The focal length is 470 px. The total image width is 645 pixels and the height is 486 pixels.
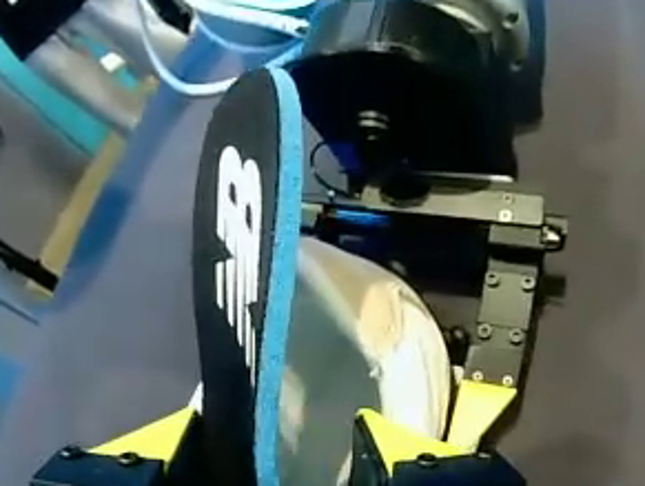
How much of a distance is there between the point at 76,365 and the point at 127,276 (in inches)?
3.29

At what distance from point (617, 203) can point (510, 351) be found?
0.378 ft

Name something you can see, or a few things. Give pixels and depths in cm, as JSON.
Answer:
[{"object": "insole", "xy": [244, 340], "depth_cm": 10.0}]

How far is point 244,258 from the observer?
0.10 m

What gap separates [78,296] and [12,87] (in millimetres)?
2158

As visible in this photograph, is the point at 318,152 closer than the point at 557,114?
No

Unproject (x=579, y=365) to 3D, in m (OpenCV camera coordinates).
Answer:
(0.114, 0.053, 0.179)

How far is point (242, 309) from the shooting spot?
102 mm

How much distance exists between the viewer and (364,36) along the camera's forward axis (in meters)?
0.14

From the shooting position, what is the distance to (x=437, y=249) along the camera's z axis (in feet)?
0.65

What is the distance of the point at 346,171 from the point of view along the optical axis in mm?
204

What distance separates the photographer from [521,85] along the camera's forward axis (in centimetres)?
27.2

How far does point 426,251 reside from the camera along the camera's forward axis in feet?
0.66

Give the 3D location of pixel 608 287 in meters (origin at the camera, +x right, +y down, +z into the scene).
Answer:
(0.135, 0.021, 0.189)

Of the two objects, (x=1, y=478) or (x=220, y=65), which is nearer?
(x=1, y=478)

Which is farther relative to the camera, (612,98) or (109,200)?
(109,200)

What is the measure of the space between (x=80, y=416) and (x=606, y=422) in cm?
32.8

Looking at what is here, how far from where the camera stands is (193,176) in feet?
1.24
